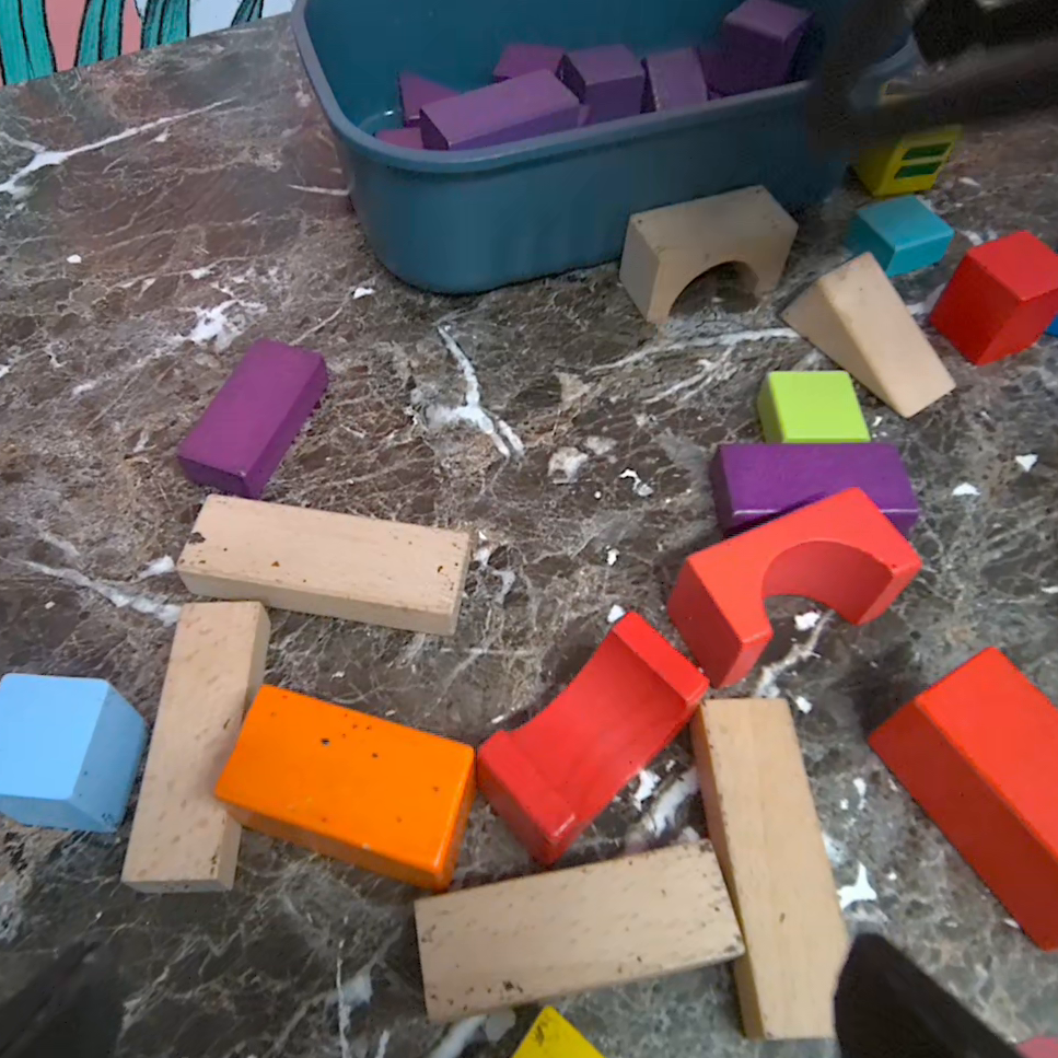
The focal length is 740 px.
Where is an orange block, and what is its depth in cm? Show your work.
Position in the image: (363, 789)
Opposite edges: (233, 751), (463, 822)
Span in the image = sqrt((463 - 233)^2 + (822 - 751)^2) = 241 px
Real span ≈ 5.9 cm
Depth = focal length * real span / span in the image = 740 * 5.9 / 241 = 18.1 cm
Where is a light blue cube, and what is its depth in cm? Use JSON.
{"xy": [65, 734], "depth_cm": 18.6}
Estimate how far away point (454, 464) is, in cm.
26.7
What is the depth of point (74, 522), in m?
0.258
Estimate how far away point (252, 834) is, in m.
0.202
